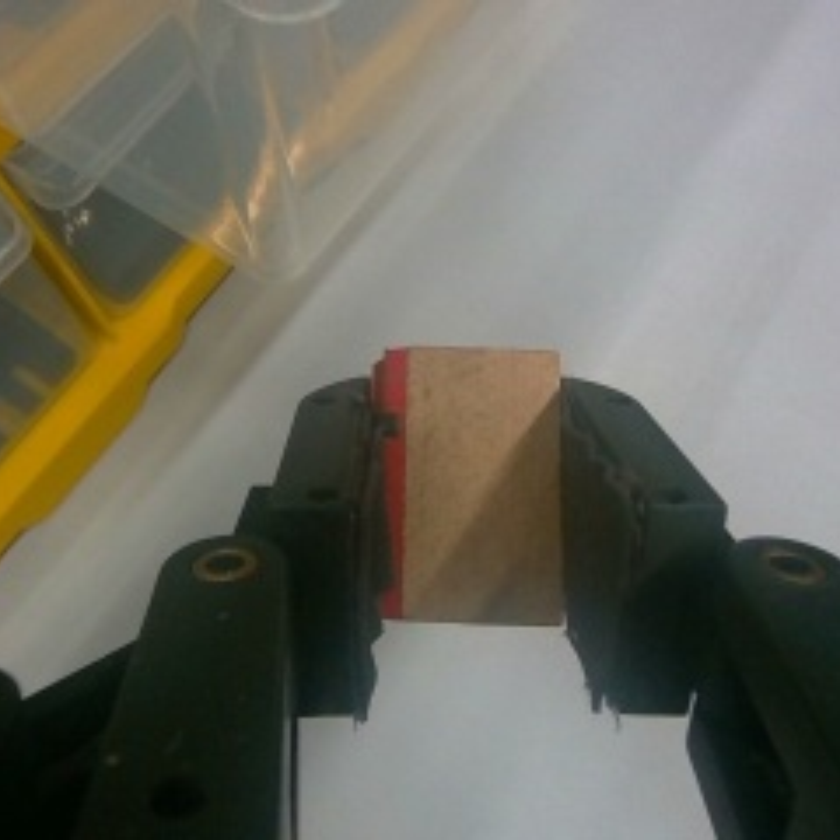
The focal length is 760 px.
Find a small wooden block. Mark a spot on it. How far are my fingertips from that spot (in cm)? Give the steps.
Where the fingertips would meet: pixel (457, 471), depth ≈ 11.4 cm
Small wooden block: pixel (481, 421), depth ≈ 8.9 cm
Forward = object depth - fingertip depth = 8.9 - 11.4 = -2.5 cm
Right of the fingertips ≈ 0.1 cm
Down from the fingertips ≈ -0.7 cm
Total distance = √(forward² + right² + down²) = √((-2.5)² + 0.1² + (-0.7)²) = 2.6 cm
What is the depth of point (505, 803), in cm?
22.0
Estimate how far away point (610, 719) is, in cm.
22.7
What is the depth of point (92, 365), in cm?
24.5
